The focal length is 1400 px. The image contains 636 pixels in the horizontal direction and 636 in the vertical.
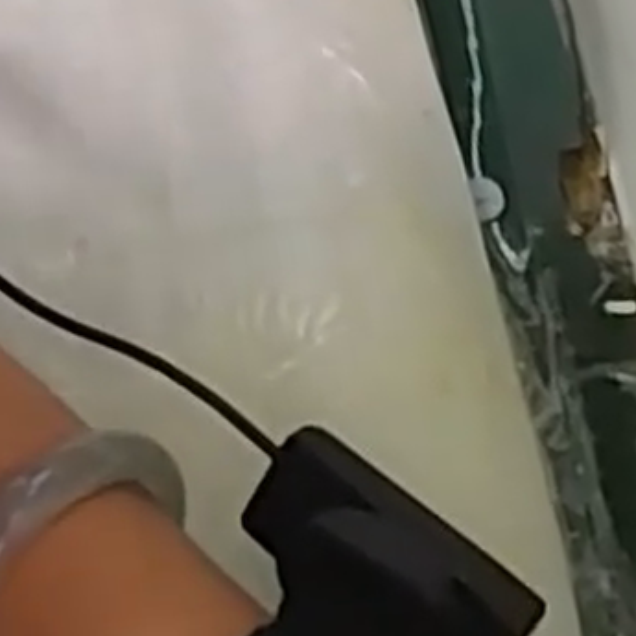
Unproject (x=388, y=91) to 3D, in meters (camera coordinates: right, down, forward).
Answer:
(0.023, -0.074, 0.455)

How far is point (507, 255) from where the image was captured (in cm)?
44.4

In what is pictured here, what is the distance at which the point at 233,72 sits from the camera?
0.454 meters

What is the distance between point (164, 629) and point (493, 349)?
0.152 metres

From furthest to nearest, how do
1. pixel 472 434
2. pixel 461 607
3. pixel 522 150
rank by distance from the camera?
pixel 522 150 → pixel 472 434 → pixel 461 607

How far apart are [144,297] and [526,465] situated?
4.78 inches

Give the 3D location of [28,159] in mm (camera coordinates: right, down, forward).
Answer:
(-92, -50, 437)

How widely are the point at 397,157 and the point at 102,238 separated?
0.320 feet

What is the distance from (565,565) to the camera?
0.402 meters

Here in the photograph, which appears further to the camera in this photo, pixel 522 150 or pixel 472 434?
pixel 522 150

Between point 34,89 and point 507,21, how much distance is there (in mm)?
162

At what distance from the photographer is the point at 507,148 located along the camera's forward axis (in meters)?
0.458

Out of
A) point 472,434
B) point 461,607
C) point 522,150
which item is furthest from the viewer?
point 522,150

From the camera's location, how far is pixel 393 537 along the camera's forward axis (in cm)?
32.5

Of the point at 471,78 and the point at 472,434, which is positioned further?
the point at 471,78

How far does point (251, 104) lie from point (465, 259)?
0.280ft

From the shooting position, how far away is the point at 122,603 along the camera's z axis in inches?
12.13

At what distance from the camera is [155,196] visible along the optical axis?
43.3 cm

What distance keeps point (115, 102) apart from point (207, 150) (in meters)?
0.036

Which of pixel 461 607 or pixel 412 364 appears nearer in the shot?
pixel 461 607

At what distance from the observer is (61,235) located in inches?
16.80

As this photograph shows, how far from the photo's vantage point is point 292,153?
0.443 metres

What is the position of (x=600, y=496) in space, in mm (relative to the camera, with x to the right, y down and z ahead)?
(82, 52, 422)
